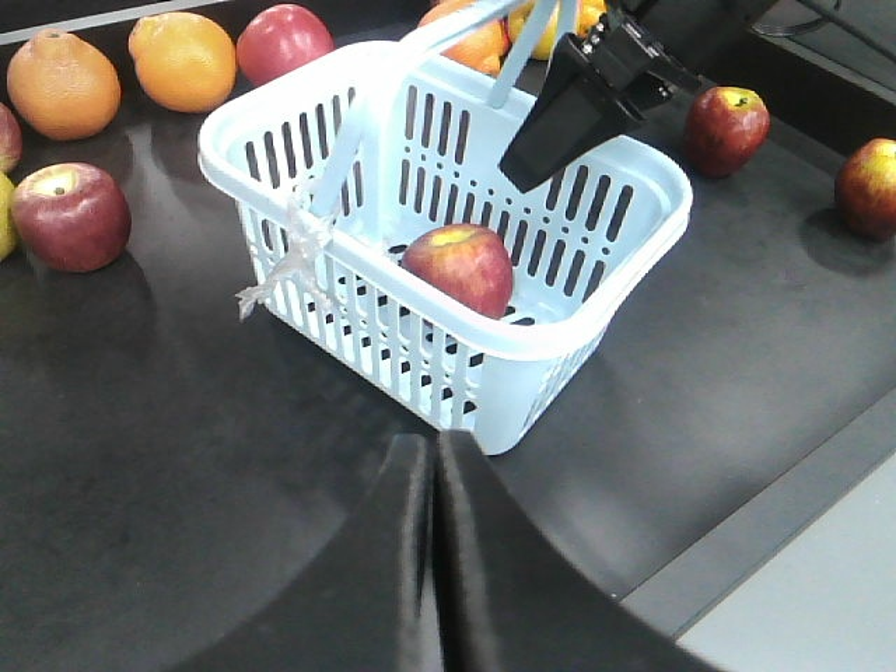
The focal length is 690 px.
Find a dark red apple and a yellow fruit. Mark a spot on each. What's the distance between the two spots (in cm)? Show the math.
Dark red apple: pixel (462, 259), depth ≈ 45.7 cm
Yellow fruit: pixel (182, 52), depth ≈ 63.4 cm
Gap in the image plane ≈ 31.8 cm
Depth gap = 63.4 − 45.7 = 17.7 cm
Total distance = √(gap in the image plane² + depth gap²) = √(31.8² + 17.7²) = 36.4 cm
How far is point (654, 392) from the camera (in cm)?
48.2
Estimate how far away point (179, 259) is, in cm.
55.0
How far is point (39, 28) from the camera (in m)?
0.65
